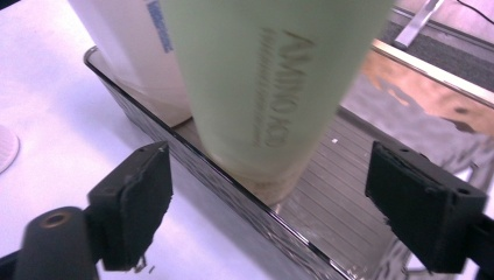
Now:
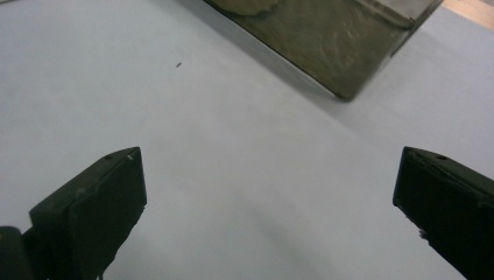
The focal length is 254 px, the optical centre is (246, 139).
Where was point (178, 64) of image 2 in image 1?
[151, 268]
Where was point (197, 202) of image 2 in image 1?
out of view
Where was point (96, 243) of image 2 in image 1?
on the gripper
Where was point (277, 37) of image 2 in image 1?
[263, 230]
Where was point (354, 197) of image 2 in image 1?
out of view
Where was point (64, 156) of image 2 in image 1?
out of view
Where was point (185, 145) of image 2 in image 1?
out of view
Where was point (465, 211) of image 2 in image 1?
on the gripper
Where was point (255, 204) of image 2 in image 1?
out of view
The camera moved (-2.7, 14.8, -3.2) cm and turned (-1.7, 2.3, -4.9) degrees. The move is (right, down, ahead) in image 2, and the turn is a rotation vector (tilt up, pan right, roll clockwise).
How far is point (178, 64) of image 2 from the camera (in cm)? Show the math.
Same point in image 1: (151, 268)
Lens distortion: small
Without the rotation = (151, 268) rotated by (1.7, -2.3, 4.9) degrees = (130, 252)
Parallax in y = 252 - 64 = 188 px
Pixels from centre = 252 - 139 = 113 px
Depth = (focal length * move down - pixels from centre * move ahead) / parallax = (254 * 14.8 - 113 * (-3.2)) / 188 = (3759.2 - (-361.6)) / 188 = 4120.8 / 188 = 21.9 cm
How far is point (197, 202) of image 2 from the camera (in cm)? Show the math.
Same point in image 1: out of view, so can't triangulate
Depth by eye: about 16.8 cm
